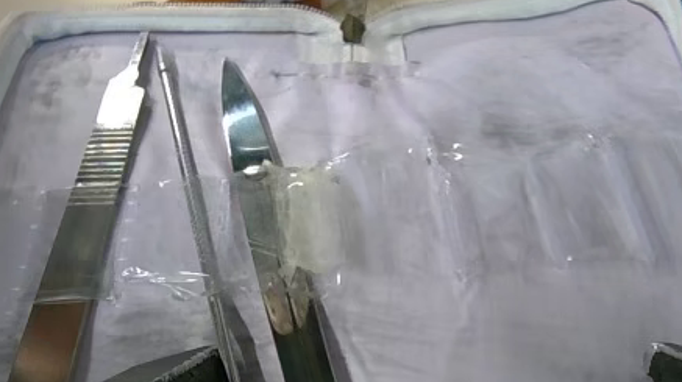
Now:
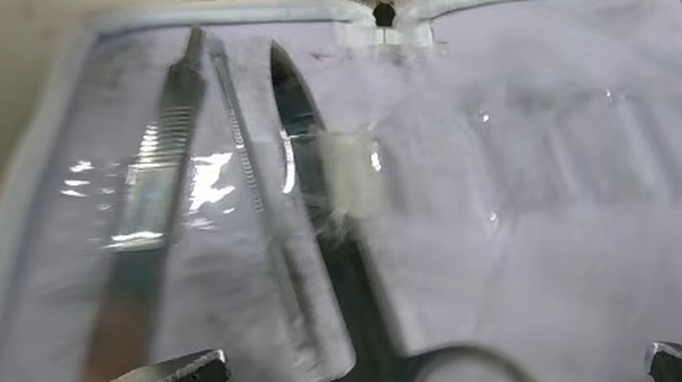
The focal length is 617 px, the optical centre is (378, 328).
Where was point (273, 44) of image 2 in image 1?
[228, 61]
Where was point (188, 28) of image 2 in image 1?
[135, 36]
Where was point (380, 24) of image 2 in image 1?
[347, 39]
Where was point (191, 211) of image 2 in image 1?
[125, 257]
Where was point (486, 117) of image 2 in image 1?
[458, 156]
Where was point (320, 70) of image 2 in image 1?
[279, 92]
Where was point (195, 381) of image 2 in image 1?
on the gripper
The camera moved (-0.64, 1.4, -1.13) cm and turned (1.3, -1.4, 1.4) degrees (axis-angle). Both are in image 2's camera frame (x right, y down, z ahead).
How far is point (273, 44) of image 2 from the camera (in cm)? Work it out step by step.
Same point in image 1: (228, 61)
Lens distortion: small
With the camera's turn undone = (228, 61) rotated by (-1.3, 1.4, -1.4) degrees = (239, 82)
Shift in y = 82 - 44 = 38 px
Pixels from centre = 82 - 328 = -246 px
Depth = (focal length · move down - pixels from centre · move ahead) / shift = (617 · 1.4 - (-246) · (-1.13)) / 38 = (863.8 - 277.98) / 38 = 585.82 / 38 = 15.4 cm
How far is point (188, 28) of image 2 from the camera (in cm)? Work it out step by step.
Same point in image 1: (135, 36)
Lens distortion: small
With the camera's turn undone = (135, 36) rotated by (-1.3, 1.4, -1.4) degrees = (148, 61)
Shift in x = 148 - 188 = -40 px
Pixels from centre = 148 - 378 = -230 px
Depth = (focal length · move right - pixels from centre · move ahead) / shift = (617 · (-0.64) - (-230) · (-1.13)) / (-40) = (-394.88 - 259.9) / (-40) = -654.78 / (-40) = 16.4 cm
